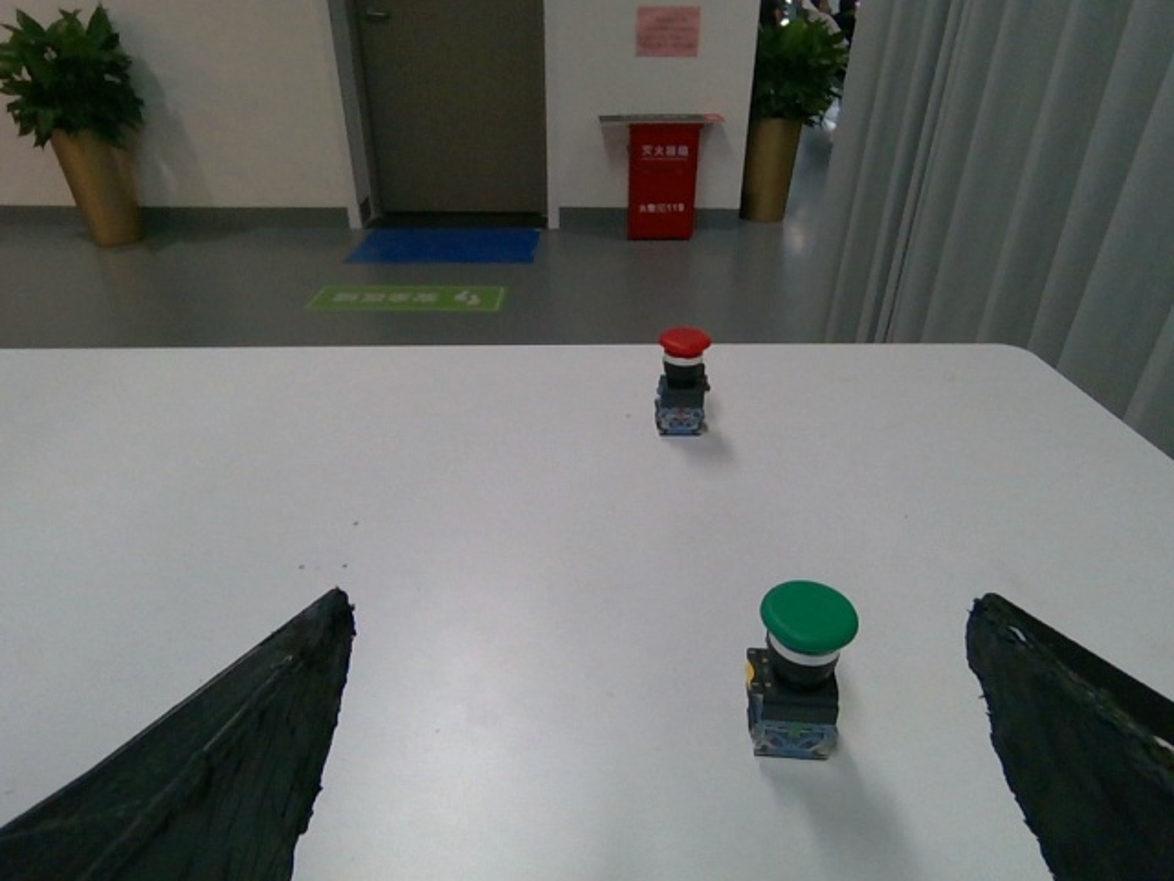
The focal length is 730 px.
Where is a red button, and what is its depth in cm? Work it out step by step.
Location: (683, 340)
Edge pixels: (659, 342), (710, 342)
Span in the image = 710 - 659 = 51 px
Real span ≈ 3.6 cm
Depth = focal length × real span / span in the image = 730 × 3.6 / 51 = 51.5 cm
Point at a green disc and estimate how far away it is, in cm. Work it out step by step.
Location: (809, 615)
Edge pixels: (762, 617), (857, 617)
Span in the image = 857 - 762 = 95 px
Real span ≈ 3.5 cm
Depth = focal length × real span / span in the image = 730 × 3.5 / 95 = 26.9 cm
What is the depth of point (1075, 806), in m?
0.080
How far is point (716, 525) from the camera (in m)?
0.458
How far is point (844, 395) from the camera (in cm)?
60.8
